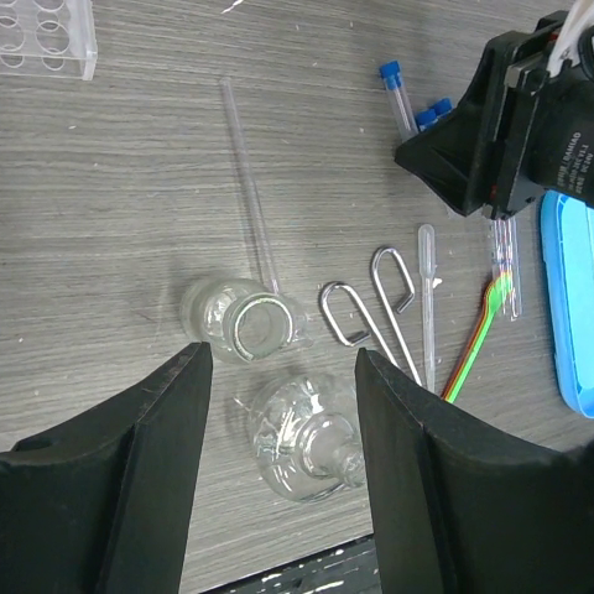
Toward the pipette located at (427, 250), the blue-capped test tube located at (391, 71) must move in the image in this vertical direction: down.
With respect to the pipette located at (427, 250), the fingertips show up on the left side of the frame.
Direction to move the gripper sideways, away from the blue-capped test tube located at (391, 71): left.
